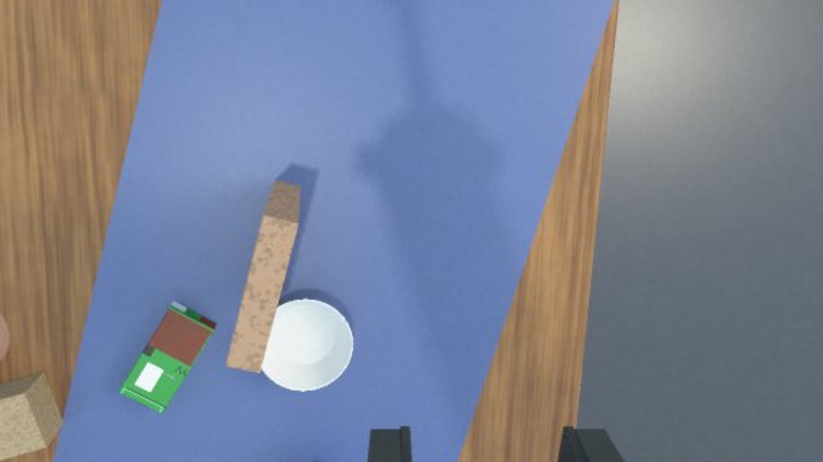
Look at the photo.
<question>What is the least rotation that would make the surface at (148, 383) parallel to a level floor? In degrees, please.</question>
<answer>0</answer>
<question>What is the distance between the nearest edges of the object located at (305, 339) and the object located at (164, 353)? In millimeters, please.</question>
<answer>35</answer>
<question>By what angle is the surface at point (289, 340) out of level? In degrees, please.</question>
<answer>0</answer>
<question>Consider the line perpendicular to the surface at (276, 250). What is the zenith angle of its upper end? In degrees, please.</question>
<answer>0</answer>
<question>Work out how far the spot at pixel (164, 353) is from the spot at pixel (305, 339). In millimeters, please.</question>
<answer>111</answer>
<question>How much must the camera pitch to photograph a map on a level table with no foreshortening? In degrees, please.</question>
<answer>16</answer>
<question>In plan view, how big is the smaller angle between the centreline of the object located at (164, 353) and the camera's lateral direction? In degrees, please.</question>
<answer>57</answer>
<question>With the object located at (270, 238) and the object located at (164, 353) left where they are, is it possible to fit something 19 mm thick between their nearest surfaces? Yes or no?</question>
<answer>Yes</answer>
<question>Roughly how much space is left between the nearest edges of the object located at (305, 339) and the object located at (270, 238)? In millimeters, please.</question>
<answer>4</answer>
